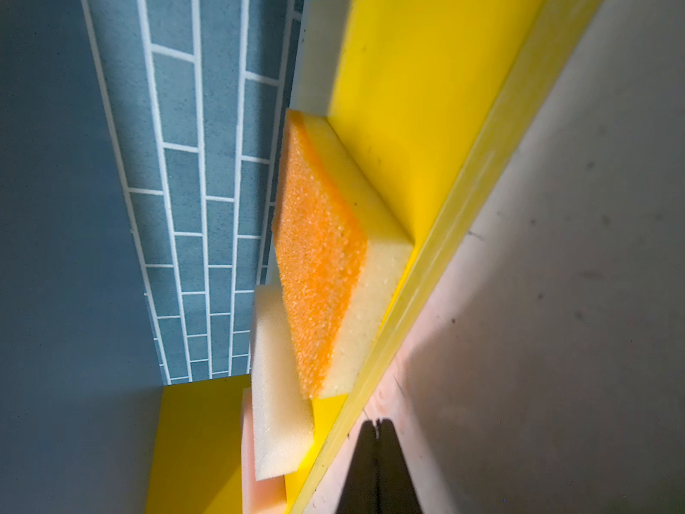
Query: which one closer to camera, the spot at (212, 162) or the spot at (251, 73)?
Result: The spot at (251, 73)
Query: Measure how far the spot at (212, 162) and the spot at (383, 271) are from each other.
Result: 0.372 m
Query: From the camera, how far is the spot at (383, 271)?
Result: 0.085 m
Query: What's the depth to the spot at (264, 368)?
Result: 0.184 m
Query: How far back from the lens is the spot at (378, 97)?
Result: 0.107 m
